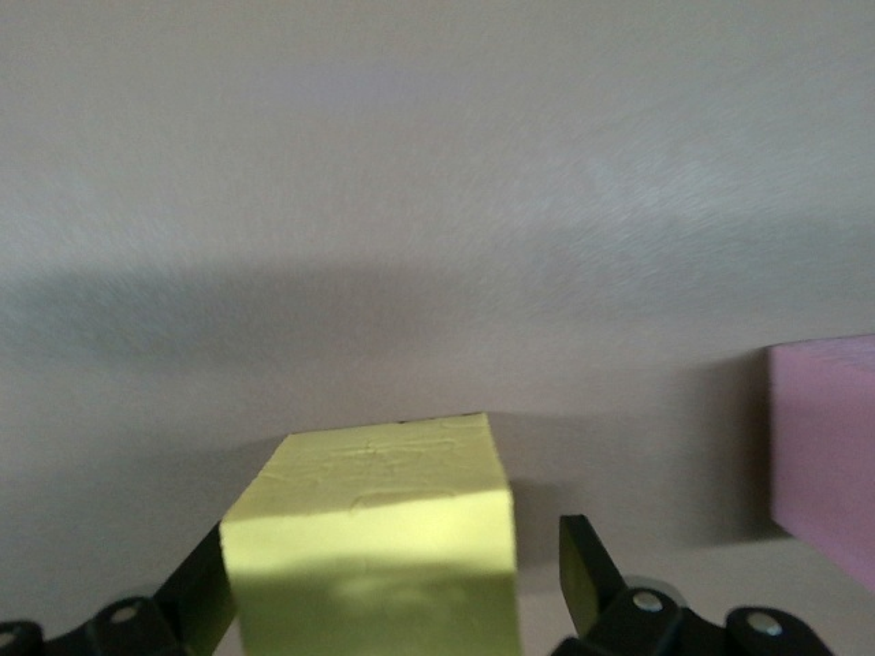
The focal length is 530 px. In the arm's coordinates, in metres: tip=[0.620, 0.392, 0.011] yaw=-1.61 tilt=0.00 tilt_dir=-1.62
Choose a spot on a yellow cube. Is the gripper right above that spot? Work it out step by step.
Yellow cube: pixel (376, 540)
Going straight down, the gripper lands at: (405, 522)
Error right in the picture ~ -0.004 m
Error up in the picture ~ 0.022 m, after correcting for the viewing angle (in raw pixels, the point is below the landing spot)
Picture right, in the arm's axes = (cos(yaw), sin(yaw)) = (cos(-1.61), sin(-1.61)) = (-0.039, -0.999)
Picture up, in the arm's axes = (-sin(yaw), cos(yaw)) = (0.999, -0.039)
Move = error right * picture right + error up * picture up = -0.004 * (-0.039, -0.999) + 0.022 * (0.999, -0.039) = (0.022, 0.003) m
Goal = tip + move = (0.620, 0.392) + (0.022, 0.003) = (0.642, 0.395) m
Length of the move = sqrt(0.022**2 + 0.003**2) = 0.022 m
Lined up (within 0.02 m)? 0.022 >= 0.02, so no
